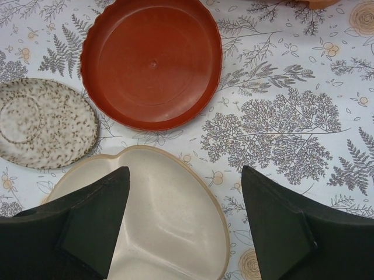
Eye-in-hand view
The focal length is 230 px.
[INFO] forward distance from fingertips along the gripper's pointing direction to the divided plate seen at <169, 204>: 3.1 centimeters
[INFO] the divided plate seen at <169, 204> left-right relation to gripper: Left
